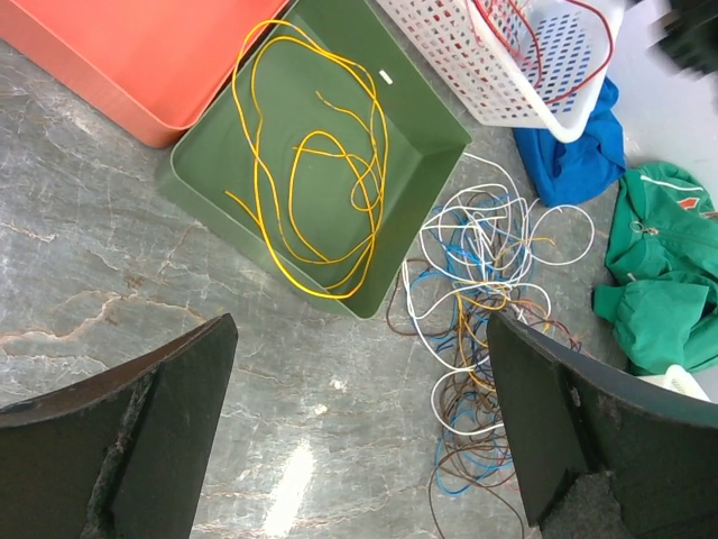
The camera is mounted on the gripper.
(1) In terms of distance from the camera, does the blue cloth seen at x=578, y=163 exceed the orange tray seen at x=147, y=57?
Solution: yes
